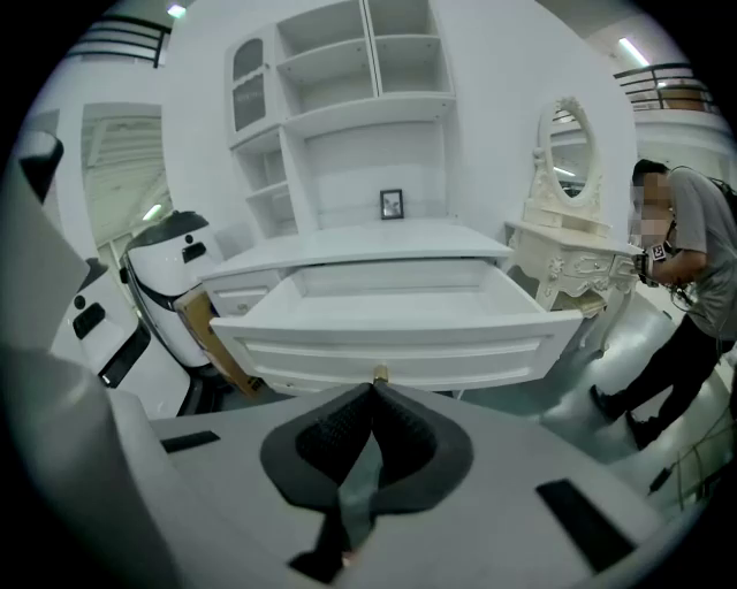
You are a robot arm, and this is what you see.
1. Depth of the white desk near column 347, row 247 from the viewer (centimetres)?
Looks like 47.7 cm.
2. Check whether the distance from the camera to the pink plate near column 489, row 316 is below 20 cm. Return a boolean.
I can't answer that: there isn't a pink plate in the photo.
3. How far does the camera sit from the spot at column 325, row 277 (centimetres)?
53.1 cm or so.
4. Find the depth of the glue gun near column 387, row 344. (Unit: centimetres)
No glue gun in view, so I can't say.
